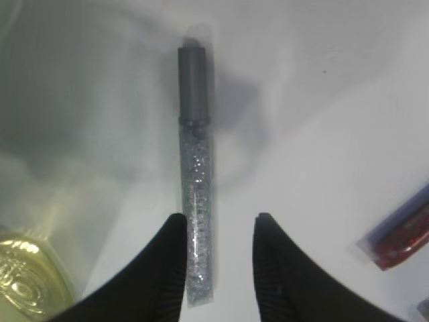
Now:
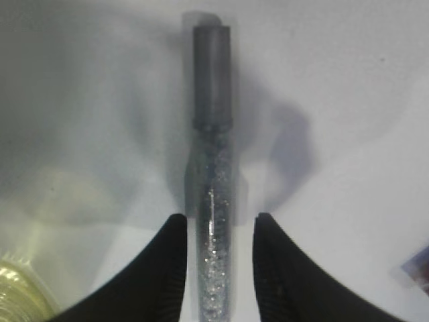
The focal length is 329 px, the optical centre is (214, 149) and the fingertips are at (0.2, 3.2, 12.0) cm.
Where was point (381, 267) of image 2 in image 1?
[340, 243]
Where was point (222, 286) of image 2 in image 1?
[204, 255]
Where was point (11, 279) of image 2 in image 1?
[31, 252]
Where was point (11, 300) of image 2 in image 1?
[31, 270]
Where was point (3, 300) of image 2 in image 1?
[22, 268]
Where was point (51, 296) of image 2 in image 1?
[63, 268]
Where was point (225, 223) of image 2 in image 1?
[206, 202]
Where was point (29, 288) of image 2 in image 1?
[46, 260]
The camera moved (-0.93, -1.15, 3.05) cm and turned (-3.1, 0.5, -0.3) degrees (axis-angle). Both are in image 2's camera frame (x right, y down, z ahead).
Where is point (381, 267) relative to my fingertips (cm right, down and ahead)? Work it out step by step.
Match in image 1: (340, 243)
Lens distortion: small
With the camera's turn undone = (340, 243) rotated by (3.1, -0.5, 0.3) degrees = (335, 224)
Disparity in x = 335 - 381 = -46 px
Pixels from centre = 335 - 214 = 121 px
Depth = (focal length * move right - pixels from centre * move ahead) / disparity = (329 * (-0.93) - 121 * 3.05) / (-46) = (-305.97 - 369.05) / (-46) = -675.02 / (-46) = 14.7 cm
Right of the camera = (x - centre x) * depth / focal length = (381 - 214) * 14.7 / 329 = 7.5 cm
Down from the camera = (y - centre y) * depth / focal length = (267 - 149) * 14.7 / 329 = 5.3 cm
Offset = (right, down, depth) - fingertips = (7.5, 5.3, 14.7) - (0.2, 3.2, 12.0) = (7.3, 2.1, 2.7) cm
Between the fingers? no
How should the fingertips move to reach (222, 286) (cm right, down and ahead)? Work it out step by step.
Match in image 1: (204, 255)
Lens distortion: small
With the camera's turn undone = (204, 255) rotated by (3.1, -0.5, 0.3) degrees = (201, 236)
Disparity in y = 236 - 286 = -50 px
Pixels from centre = 236 - 149 = 87 px
Depth = (focal length * move down - pixels from centre * move ahead) / disparity = (329 * (-1.15) - 87 * 3.05) / (-50) = (-378.35 - 265.35) / (-50) = -643.7 / (-50) = 12.9 cm
Right of the camera = (x - centre x) * depth / focal length = (222 - 214) * 12.9 / 329 = 0.3 cm
Down from the camera = (y - centre y) * depth / focal length = (286 - 149) * 12.9 / 329 = 5.4 cm
Offset = (right, down, depth) - fingertips = (0.3, 5.4, 12.9) - (0.2, 3.2, 12.0) = (0.1, 2.2, 0.9) cm
Between the fingers? no
